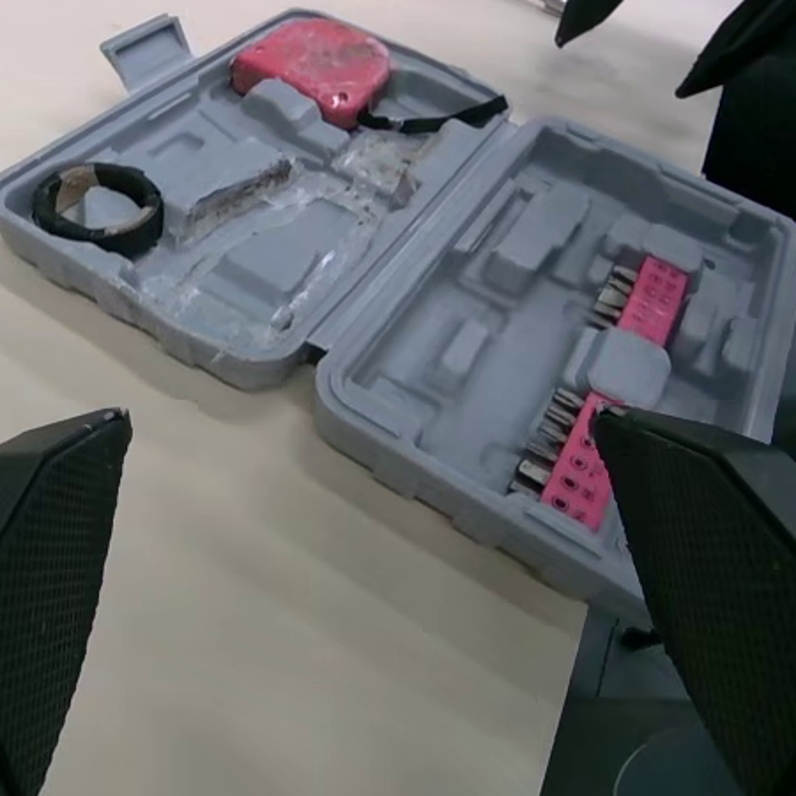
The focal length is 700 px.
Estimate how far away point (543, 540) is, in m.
0.166
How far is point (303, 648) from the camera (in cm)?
16.4
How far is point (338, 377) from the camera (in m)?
0.193
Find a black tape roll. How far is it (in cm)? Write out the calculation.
Pixel: (61, 190)
Edges: (40, 185), (163, 222)
Size in the image = √((163 - 40)² + (222 - 185)²) = 128 px
True size ≈ 4.3 cm
Distance from the camera = focal length · true size / size in the image = 700 · 4.3 / 128 = 23.5 cm
